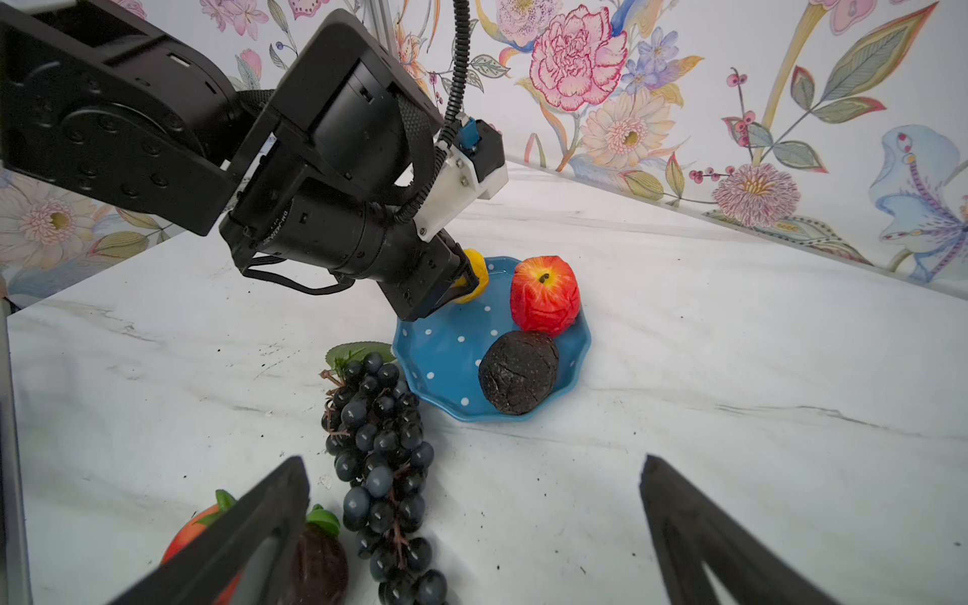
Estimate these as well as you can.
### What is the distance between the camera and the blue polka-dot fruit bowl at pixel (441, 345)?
That's 35.2 centimeters.

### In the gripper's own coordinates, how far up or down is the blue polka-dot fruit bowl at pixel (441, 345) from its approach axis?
Shift 11.7 centimeters down.

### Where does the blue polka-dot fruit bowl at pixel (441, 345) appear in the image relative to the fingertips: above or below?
In the image, the blue polka-dot fruit bowl at pixel (441, 345) is above the fingertips.

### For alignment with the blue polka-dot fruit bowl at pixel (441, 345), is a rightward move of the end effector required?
nope

